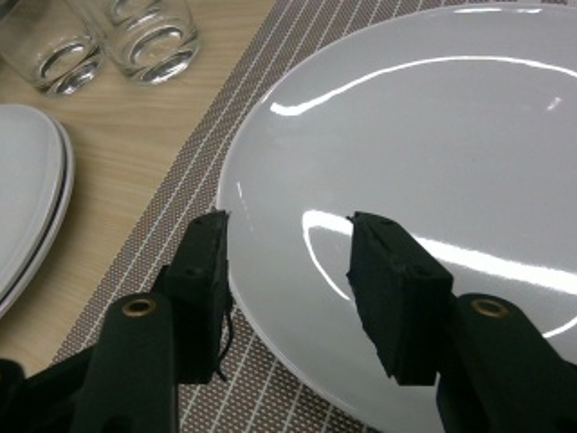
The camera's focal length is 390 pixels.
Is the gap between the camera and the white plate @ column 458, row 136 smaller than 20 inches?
Yes
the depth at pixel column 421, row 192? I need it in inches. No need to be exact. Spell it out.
Seven inches
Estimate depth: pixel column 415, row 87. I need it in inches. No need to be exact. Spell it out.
Eight inches
